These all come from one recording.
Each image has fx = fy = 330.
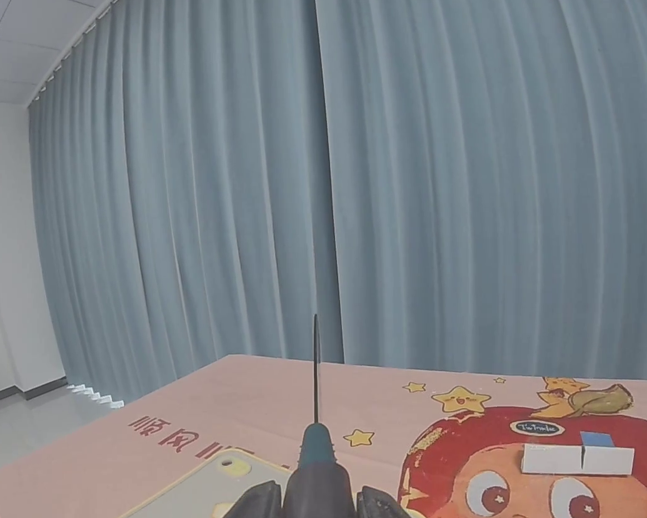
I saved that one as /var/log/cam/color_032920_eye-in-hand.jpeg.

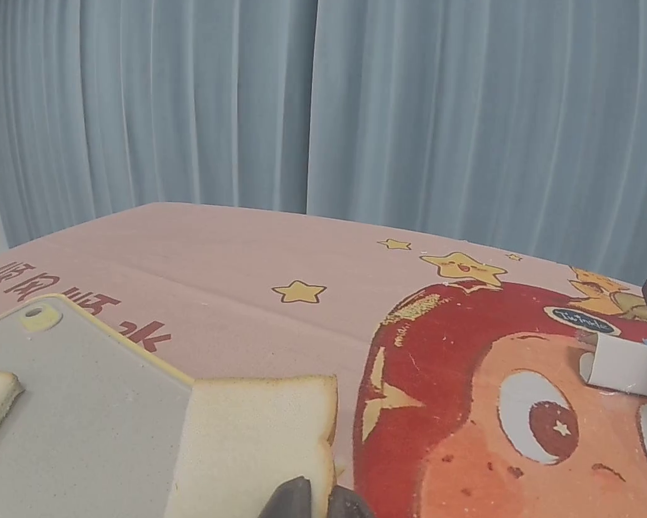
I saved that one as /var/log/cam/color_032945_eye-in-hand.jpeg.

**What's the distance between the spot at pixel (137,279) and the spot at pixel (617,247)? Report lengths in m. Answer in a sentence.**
That's roughly 1.013 m.

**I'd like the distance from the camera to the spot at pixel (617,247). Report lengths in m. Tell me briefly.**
Roughly 0.678 m from the viewpoint.

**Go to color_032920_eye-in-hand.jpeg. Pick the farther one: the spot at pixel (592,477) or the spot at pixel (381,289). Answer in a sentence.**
I think the spot at pixel (381,289).

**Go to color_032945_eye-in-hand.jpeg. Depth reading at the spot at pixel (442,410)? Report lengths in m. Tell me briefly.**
Approximately 0.123 m.

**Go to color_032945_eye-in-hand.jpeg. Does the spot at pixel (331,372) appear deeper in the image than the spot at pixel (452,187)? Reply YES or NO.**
NO

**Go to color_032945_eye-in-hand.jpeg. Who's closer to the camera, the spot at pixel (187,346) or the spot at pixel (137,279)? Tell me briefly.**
Closer: the spot at pixel (187,346)

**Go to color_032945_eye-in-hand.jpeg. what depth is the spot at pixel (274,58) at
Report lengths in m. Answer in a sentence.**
That's 0.892 m.

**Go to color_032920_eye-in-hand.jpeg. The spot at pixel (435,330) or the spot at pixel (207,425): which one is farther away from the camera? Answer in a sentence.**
The spot at pixel (435,330) is further away.

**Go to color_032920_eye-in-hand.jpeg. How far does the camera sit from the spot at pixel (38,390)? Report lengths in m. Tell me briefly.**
2.344 m.

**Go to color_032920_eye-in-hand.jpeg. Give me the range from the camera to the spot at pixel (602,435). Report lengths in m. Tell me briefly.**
0.266 m from the camera.

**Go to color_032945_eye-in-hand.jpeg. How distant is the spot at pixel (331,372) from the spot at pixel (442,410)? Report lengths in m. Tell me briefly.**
Looks like 0.054 m.

